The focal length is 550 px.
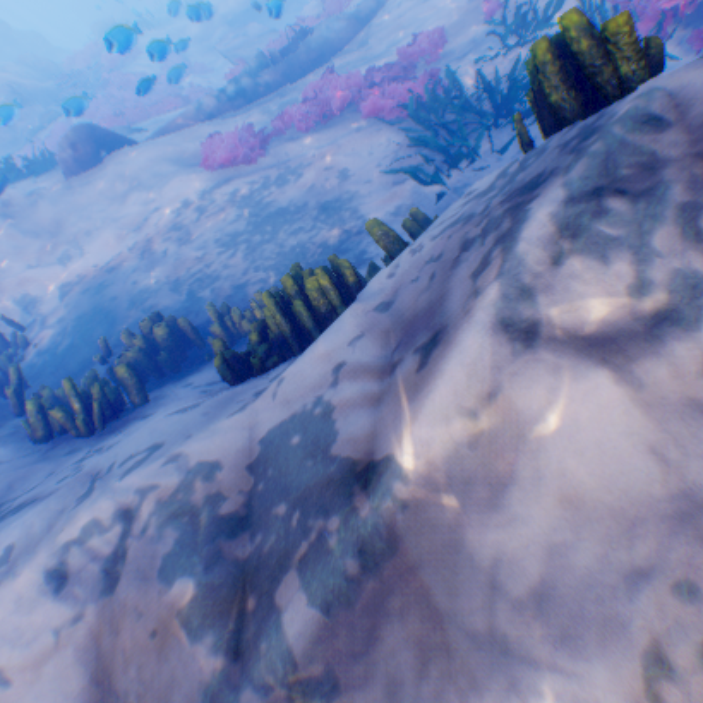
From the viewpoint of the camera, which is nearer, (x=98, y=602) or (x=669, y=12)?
(x=98, y=602)

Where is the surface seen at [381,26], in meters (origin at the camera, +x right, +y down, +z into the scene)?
(0.78, -8.68, 13.65)

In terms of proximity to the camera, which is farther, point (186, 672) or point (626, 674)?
point (186, 672)

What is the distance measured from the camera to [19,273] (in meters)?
10.7

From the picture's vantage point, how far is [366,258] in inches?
306

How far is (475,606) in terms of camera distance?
75.7 inches

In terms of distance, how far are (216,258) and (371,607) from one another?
7823 millimetres

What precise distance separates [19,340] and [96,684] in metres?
8.68

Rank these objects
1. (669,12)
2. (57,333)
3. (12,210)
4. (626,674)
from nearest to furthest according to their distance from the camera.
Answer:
(626,674) → (669,12) → (57,333) → (12,210)

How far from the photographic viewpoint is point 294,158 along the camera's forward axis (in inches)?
410

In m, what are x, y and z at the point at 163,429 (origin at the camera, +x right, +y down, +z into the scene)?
(-1.22, 0.48, 3.54)

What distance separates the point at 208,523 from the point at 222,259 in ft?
22.7

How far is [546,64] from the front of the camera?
3206 millimetres

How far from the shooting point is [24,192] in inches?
473

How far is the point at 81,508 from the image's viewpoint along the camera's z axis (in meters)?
3.10

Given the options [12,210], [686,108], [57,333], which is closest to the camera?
[686,108]

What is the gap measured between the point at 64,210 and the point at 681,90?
12257mm

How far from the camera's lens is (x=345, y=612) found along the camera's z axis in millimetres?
2037

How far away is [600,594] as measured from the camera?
181 cm

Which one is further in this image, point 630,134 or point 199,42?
point 199,42

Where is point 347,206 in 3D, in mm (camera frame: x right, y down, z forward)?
(-93, -2437, 8837)

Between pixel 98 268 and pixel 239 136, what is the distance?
3883 mm

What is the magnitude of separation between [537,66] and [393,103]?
23.7ft
